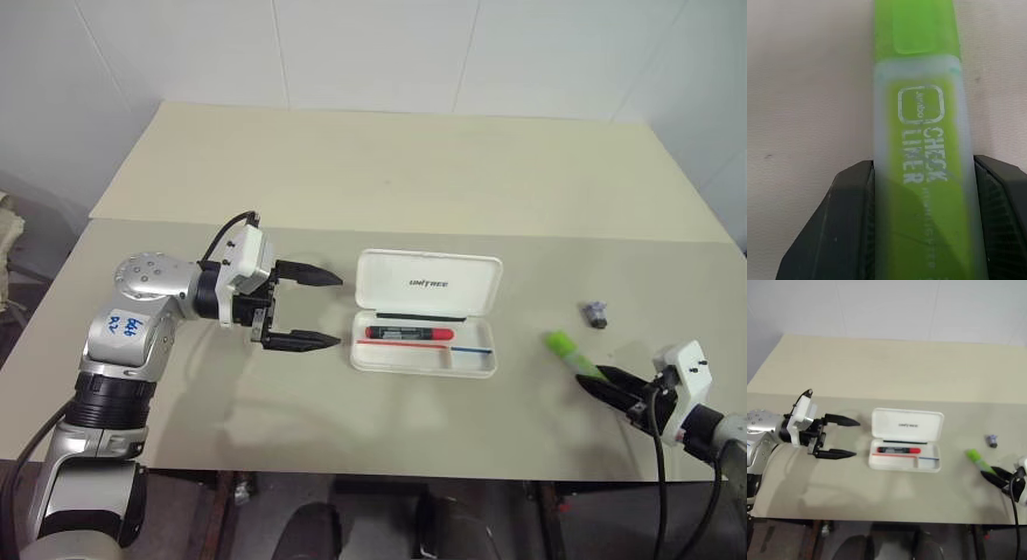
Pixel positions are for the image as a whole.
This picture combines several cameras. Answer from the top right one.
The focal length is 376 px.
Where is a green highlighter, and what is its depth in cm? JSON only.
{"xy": [922, 197], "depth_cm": 8.4}
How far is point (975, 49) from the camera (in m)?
0.12
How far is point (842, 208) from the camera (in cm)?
7.0
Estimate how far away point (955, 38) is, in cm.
10.6
